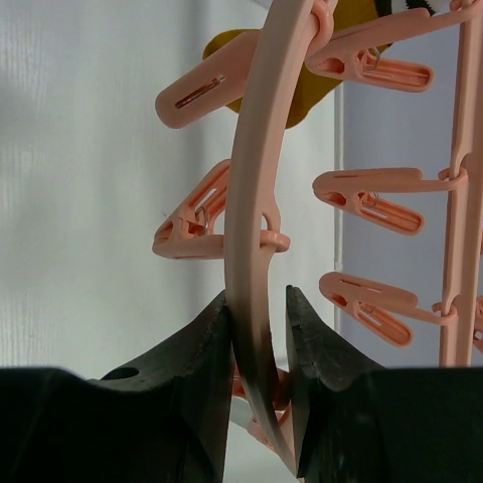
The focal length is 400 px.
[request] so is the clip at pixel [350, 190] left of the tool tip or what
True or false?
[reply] False.
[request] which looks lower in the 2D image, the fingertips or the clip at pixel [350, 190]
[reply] The fingertips.
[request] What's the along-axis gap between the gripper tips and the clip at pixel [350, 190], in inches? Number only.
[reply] 2.2
